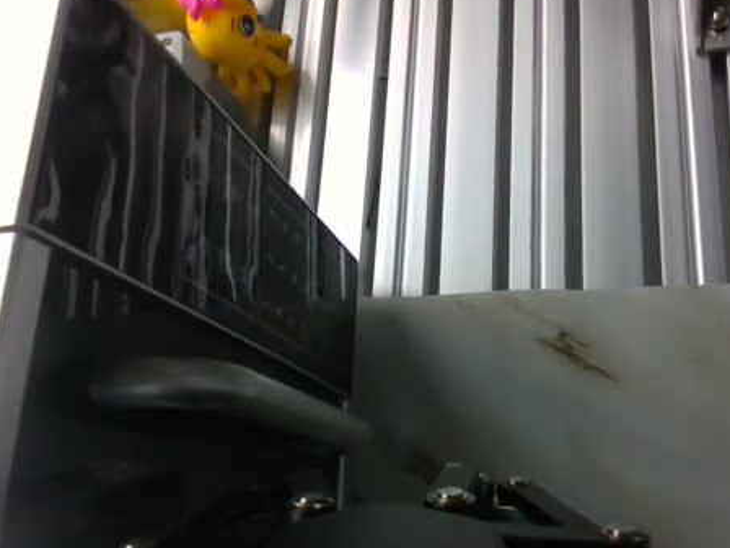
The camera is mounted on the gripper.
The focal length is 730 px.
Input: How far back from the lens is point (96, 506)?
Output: Around 19.5 cm.
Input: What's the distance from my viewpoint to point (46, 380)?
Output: Point (46, 380) sits about 17.9 cm away.
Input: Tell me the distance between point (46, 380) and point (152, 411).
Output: They're about 4.7 cm apart.
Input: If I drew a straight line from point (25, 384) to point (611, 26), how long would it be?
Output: It's about 39.8 cm.
